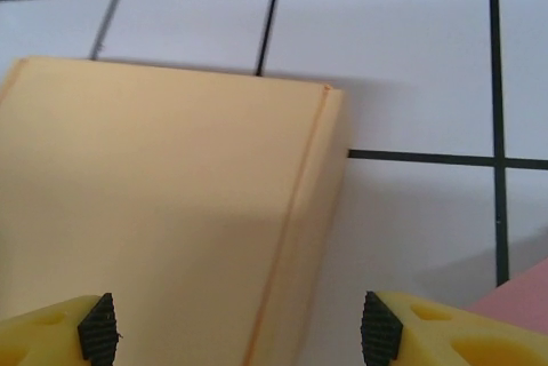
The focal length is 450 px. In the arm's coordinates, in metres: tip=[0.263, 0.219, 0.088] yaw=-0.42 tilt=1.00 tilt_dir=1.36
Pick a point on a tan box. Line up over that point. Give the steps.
Tan box: at (176, 191)
Spot straight below the gripper: (292, 344)
Error right in the picture ≈ -0.034 m
Error up in the picture ≈ 0.049 m
Picture right, in the arm's axes = (cos(yaw), sin(yaw)) = (cos(-0.42), sin(-0.42)) = (0.913, -0.408)
Picture up, in the arm's axes = (-sin(yaw), cos(yaw)) = (0.408, 0.913)
Move = error right × picture right + error up × picture up = -0.034 × (0.913, -0.408) + 0.049 × (0.408, 0.913) = (-0.011, 0.059) m
Goal = tip + move = (0.263, 0.219) + (-0.011, 0.059) = (0.252, 0.278) m
Length of the move = √((-0.011)² + 0.059²) = 0.060 m
Lined up already (within 0.02 m)? 0.060 ≥ 0.02, so no
